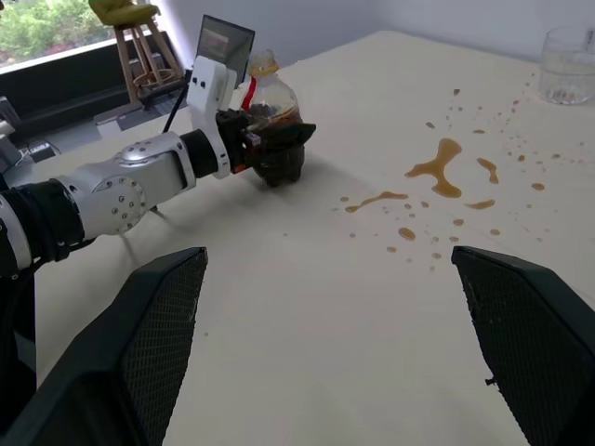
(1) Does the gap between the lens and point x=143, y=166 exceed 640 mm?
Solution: nope
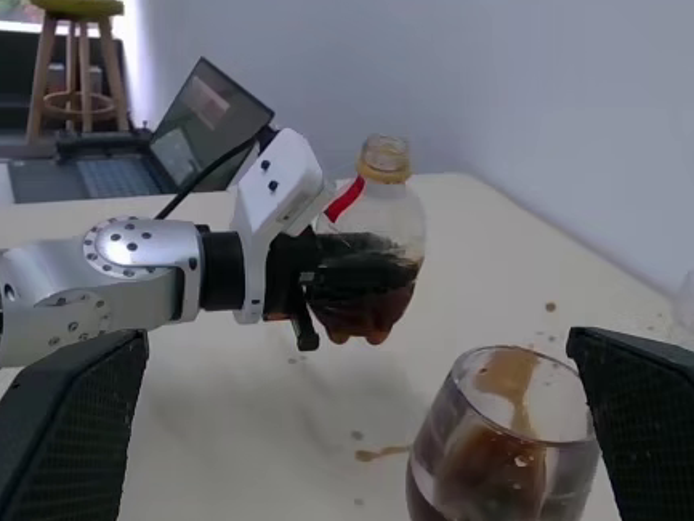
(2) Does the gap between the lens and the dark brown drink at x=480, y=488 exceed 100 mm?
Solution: yep
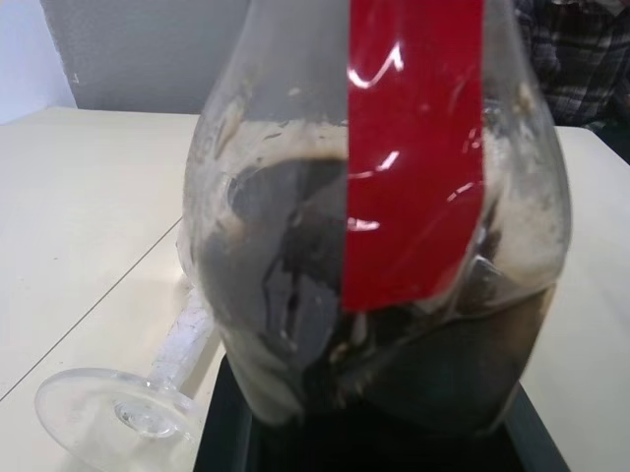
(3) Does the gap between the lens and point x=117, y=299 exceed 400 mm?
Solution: nope
